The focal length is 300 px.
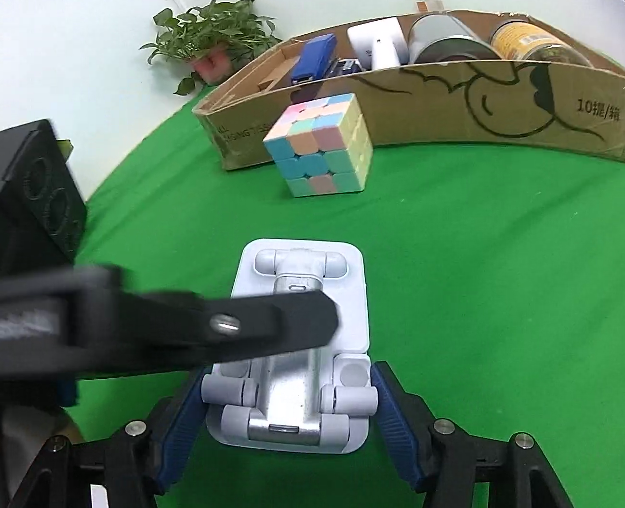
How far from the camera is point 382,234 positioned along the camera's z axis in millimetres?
175

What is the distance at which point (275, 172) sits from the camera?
0.271m

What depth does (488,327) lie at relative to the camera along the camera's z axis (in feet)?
0.380

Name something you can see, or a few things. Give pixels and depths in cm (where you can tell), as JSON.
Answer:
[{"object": "stand", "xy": [345, 309]}, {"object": "metal can", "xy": [443, 40]}, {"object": "cardboard box", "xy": [482, 105], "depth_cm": 17.7}, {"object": "potted plant", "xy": [212, 28]}, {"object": "pastel puzzle cube", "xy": [320, 149], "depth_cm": 19.4}, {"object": "jar", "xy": [535, 40]}]

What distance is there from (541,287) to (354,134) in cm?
15.6

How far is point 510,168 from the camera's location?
0.173 meters

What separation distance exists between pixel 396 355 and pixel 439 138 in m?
0.178

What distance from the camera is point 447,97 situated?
0.603ft

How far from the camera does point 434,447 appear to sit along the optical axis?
6.5 cm

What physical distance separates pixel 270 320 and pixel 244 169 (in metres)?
0.256

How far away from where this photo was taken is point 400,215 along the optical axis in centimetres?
17.9

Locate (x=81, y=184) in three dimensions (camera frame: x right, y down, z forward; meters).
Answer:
(-0.642, -0.223, 0.641)

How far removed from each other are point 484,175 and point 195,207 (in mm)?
264

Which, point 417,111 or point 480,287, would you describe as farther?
point 417,111

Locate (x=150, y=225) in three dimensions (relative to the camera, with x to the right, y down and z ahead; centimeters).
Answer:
(-19.0, -3.9, 31.5)

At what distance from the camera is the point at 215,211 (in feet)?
0.876

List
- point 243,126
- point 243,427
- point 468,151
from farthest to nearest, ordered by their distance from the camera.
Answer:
point 243,126
point 468,151
point 243,427
